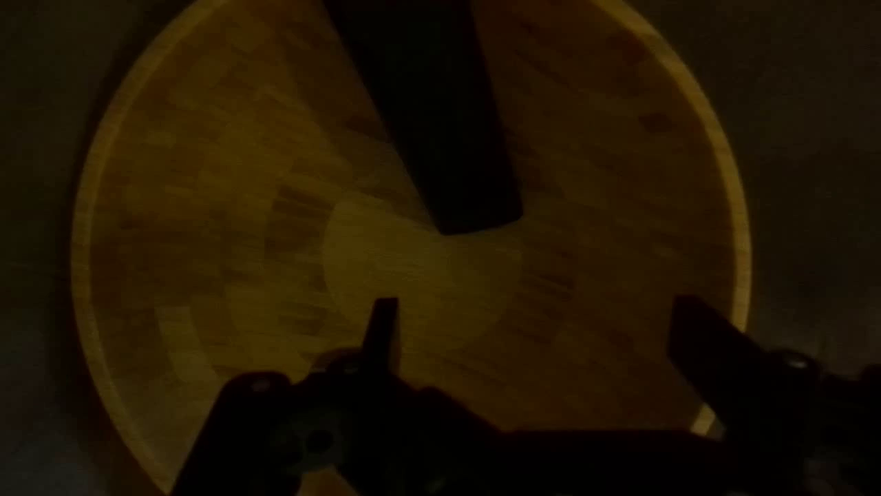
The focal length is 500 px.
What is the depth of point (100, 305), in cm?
21.1
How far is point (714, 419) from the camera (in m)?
0.237
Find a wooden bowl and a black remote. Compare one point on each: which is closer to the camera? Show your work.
Wooden bowl: pixel (406, 276), depth ≈ 33.3 cm
Black remote: pixel (440, 123), depth ≈ 25.5 cm
Comparison: 25.5 < 33.3
Answer: black remote
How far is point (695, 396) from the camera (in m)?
0.223
